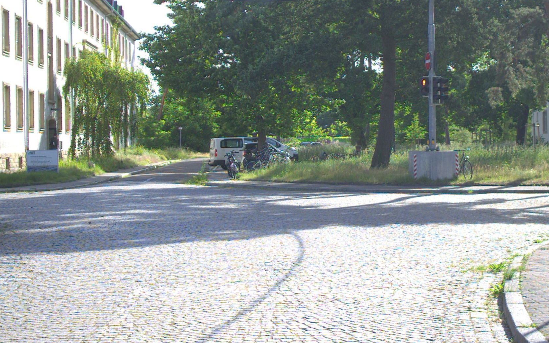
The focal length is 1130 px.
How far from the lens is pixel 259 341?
340 inches

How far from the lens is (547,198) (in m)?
28.1

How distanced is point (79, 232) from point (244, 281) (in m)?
7.66

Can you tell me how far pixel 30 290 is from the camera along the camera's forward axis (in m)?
11.9

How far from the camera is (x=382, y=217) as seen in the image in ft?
73.1

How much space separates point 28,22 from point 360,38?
1927cm

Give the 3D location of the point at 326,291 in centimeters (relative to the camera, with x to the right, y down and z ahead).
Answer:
(53, 121, 1148)

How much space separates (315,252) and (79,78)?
171ft

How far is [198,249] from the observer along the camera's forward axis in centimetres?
1569

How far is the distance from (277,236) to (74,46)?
2095 inches

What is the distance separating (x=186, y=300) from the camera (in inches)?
424

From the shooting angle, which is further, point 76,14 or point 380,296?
point 76,14

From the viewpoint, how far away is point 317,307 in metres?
10.4

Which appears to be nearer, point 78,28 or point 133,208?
point 133,208

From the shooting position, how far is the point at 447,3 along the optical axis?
1538 inches

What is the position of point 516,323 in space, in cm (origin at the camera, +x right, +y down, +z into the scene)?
(208, 130, 973)

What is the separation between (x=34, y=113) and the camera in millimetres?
56370

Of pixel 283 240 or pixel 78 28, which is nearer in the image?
pixel 283 240

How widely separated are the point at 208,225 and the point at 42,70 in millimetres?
40310

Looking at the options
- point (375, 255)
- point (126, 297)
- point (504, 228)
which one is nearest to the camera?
point (126, 297)

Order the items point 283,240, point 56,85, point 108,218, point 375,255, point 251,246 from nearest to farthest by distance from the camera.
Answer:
point 375,255 → point 251,246 → point 283,240 → point 108,218 → point 56,85

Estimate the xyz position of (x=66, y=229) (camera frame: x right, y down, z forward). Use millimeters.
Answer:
(-3627, 1003, 19828)

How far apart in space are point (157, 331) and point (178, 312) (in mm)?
1019
